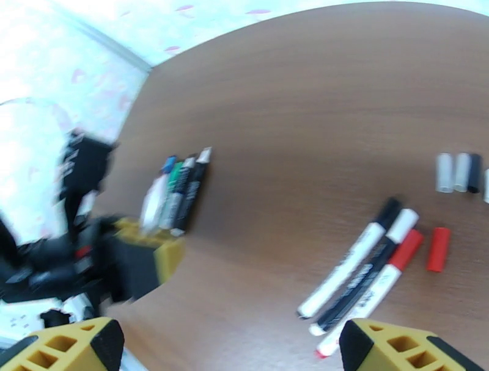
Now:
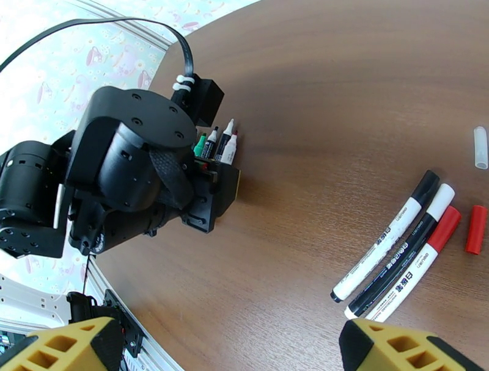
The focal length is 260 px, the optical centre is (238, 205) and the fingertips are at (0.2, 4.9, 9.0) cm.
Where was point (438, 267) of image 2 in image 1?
[400, 285]
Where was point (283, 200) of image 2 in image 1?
[253, 226]
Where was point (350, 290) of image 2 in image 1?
[315, 309]
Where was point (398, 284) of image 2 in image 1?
[360, 301]
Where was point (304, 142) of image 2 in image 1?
[273, 172]
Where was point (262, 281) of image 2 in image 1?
[234, 301]
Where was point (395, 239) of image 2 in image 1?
[359, 261]
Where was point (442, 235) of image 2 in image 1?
[404, 256]
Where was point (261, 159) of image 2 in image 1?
[234, 187]
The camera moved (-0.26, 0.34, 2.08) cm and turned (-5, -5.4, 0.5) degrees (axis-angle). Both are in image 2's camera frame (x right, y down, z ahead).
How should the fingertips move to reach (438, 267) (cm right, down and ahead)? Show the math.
In image 1: (400, 285)
Lens distortion: small
Without the rotation = (400, 285) rotated by (5, 5.4, -0.5) degrees = (432, 264)
Disparity in x = 432 − 438 = -6 px, too small to triangulate
Estimated depth ≈ 15.9 cm
Right of the camera ≈ 16.8 cm
Down from the camera ≈ 5.2 cm
From the fingertips = (right, down, depth) − fingertips = (16.8, 5.2, 15.9) − (0.2, 4.9, 9.0) = (16.6, 0.3, 6.9) cm
Between the fingers? no
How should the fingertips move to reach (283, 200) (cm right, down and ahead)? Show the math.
In image 1: (253, 226)
Lens distortion: small
Without the rotation = (253, 226) rotated by (5, 5.4, -0.5) degrees = (278, 203)
Disparity in x = 278 − 283 = -5 px, too small to triangulate
Estimated depth ≈ 28.2 cm
Right of the camera = (x − centre x) × depth ÷ focal length = (283 − 238) × 28.2 ÷ 260 = 4.9 cm
Down from the camera = (y − centre y) × depth ÷ focal length = (200 − 205) × 28.2 ÷ 260 = -0.5 cm
From the fingertips = (right, down, depth) − fingertips = (4.9, -0.5, 28.2) − (0.2, 4.9, 9.0) = (4.7, -5.4, 19.2) cm
Between the fingers? no
